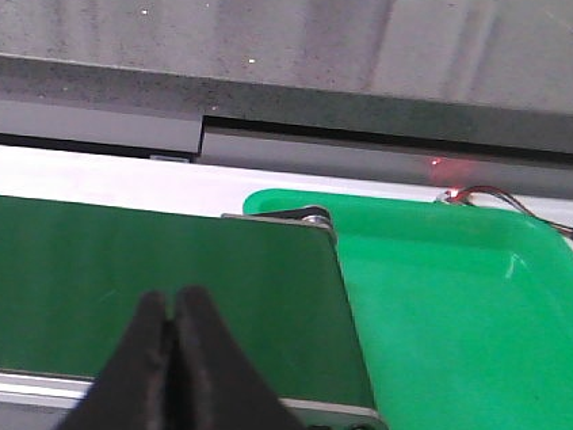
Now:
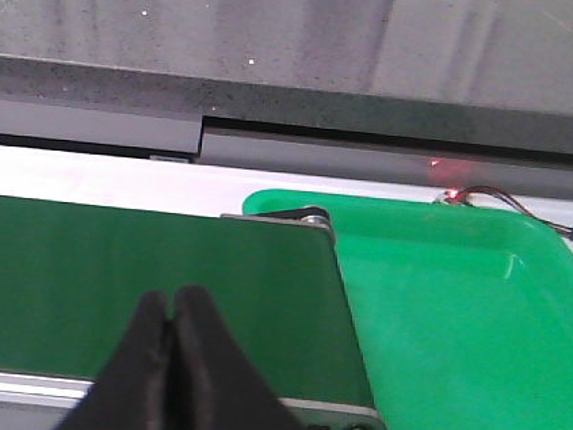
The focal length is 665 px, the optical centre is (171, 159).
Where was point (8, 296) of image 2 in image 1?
[8, 296]
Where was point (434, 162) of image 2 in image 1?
[435, 161]
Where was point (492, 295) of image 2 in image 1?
[493, 295]
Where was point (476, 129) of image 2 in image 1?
[477, 129]
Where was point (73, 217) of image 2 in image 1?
[74, 217]
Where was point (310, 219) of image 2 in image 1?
[311, 218]
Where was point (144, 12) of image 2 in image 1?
[144, 11]
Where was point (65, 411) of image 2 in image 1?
[64, 412]
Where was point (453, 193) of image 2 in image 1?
[453, 193]
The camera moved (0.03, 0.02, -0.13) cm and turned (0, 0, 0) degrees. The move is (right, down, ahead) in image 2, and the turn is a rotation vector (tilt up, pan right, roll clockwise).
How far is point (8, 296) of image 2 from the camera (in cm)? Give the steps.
Match in image 1: (8, 296)
Lens distortion: small
Corrected for the turn = (8, 296) rotated by (0, 0, 0) degrees = (8, 296)
Parallax in x = 8 - 8 = 0 px, too small to triangulate
Depth by eye ~ 37.5 cm
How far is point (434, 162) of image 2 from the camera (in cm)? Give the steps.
Match in image 1: (435, 161)
Lens distortion: small
Corrected for the turn = (435, 161) rotated by (0, 0, 0) degrees = (435, 161)
Parallax in x = 435 - 434 = 1 px, too small to triangulate
Depth by eye ~ 64.7 cm
